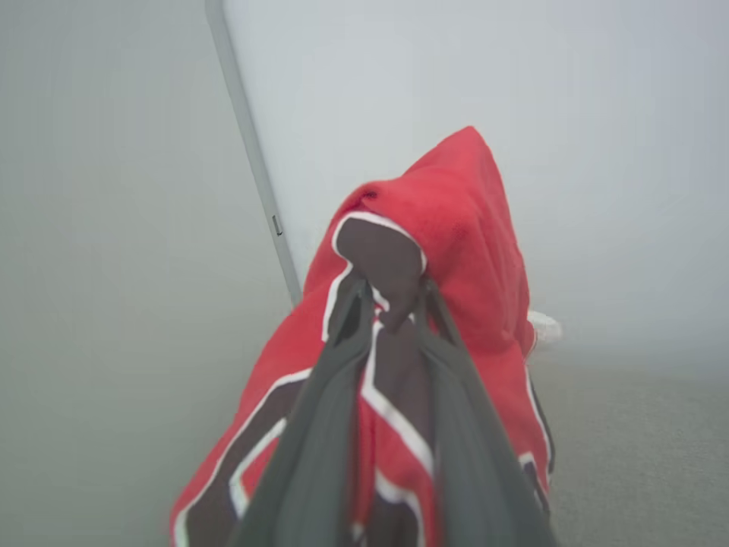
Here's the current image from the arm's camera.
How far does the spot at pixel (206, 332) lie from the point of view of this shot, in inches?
20.5 inches.
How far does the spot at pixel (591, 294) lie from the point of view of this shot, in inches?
19.3 inches.
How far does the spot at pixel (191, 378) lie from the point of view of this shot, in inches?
20.0 inches.
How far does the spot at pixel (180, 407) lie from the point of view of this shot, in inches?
19.5 inches.
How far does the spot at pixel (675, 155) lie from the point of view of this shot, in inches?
14.6 inches.
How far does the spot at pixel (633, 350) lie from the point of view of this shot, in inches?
19.8 inches.
